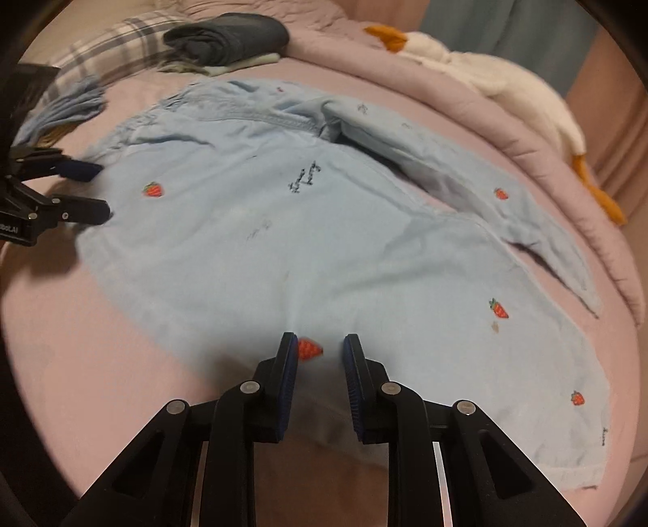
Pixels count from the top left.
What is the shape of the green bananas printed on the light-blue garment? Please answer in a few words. They are red strawberries, not green bananas.
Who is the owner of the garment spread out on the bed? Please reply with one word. Unknown
checking depth order, the light-blue pants at (324,226) or the spot at pixel (434,380) nearer the camera? The closer one is the spot at pixel (434,380).
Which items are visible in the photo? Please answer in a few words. Light-blue garment, folded cloths, checked fabric, pink bedding, white-and-orange plush item, curtains, black grippers
